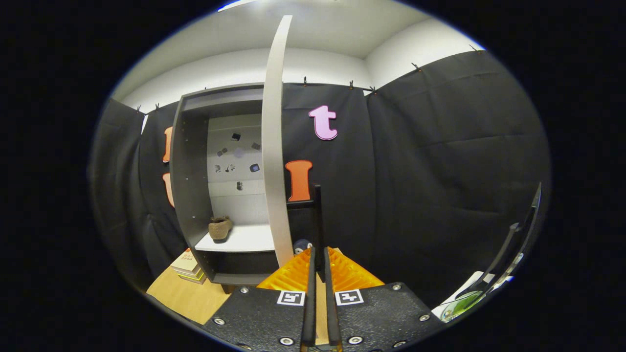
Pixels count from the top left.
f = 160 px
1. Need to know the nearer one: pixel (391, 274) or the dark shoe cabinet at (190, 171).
the dark shoe cabinet at (190, 171)
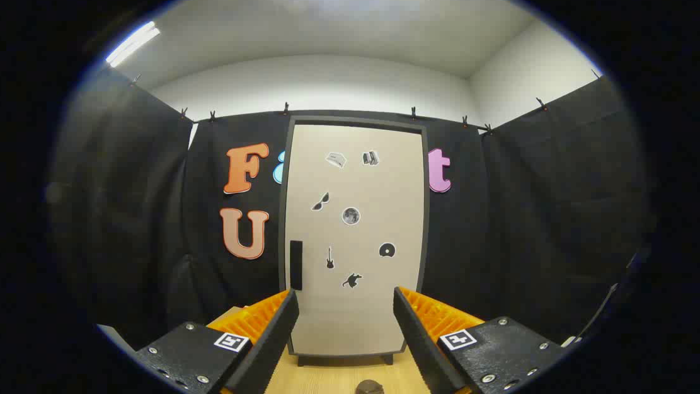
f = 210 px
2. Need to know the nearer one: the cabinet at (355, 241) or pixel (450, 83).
the cabinet at (355, 241)
